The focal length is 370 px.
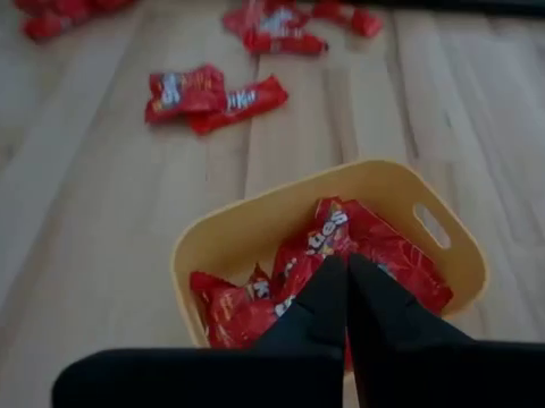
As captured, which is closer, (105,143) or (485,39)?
(105,143)

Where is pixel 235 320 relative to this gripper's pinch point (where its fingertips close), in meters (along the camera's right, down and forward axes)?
(-0.037, 0.041, 0.085)

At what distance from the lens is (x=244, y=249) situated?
9.13 inches

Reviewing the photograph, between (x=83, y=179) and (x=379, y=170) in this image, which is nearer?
(x=379, y=170)

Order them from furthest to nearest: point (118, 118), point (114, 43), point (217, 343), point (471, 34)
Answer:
1. point (471, 34)
2. point (114, 43)
3. point (118, 118)
4. point (217, 343)

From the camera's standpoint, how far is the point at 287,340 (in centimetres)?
6.0

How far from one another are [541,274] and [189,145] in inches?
11.24

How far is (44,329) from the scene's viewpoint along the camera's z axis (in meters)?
0.227

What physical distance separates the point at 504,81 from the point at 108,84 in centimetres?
40.2

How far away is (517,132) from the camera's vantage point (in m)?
0.332

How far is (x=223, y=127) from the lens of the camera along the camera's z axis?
327 mm

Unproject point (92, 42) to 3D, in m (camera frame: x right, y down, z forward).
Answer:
(-0.187, -0.169, 0.400)

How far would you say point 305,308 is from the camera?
2.80 inches

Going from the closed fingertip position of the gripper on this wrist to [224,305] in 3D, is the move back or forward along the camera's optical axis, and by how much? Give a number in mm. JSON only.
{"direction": "forward", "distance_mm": 90}

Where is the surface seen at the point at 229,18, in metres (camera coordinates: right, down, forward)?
(-0.047, -0.209, 0.422)

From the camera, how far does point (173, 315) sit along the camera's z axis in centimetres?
23.2

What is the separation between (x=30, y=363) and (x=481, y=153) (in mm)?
362

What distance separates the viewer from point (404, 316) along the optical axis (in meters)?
0.066

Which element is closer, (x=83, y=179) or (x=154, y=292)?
(x=154, y=292)

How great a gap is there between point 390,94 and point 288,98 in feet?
0.331

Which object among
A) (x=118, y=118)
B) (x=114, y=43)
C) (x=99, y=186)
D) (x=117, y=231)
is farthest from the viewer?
(x=114, y=43)

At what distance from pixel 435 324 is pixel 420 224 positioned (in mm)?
177

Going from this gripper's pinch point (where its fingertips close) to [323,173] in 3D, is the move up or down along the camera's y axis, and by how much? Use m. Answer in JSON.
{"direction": "up", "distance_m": 0.038}

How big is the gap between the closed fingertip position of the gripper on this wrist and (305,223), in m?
0.133

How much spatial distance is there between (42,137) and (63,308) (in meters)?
0.158

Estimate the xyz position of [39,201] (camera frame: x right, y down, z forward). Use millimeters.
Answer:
(-169, -2, 281)

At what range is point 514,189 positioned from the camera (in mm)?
291
